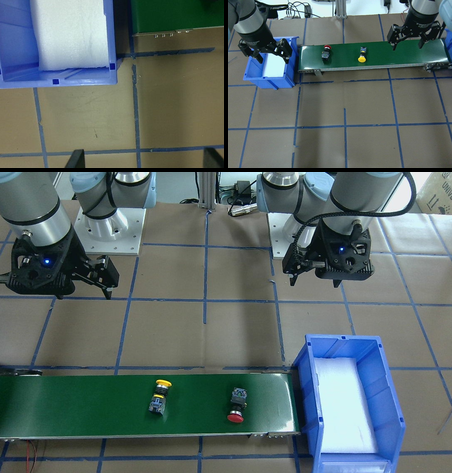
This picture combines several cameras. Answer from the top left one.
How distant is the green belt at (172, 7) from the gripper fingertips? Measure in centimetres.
About 28.5 cm
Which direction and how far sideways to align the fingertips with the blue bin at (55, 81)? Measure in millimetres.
132 mm to the left
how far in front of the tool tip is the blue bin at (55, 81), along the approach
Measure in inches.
About 6.5 in
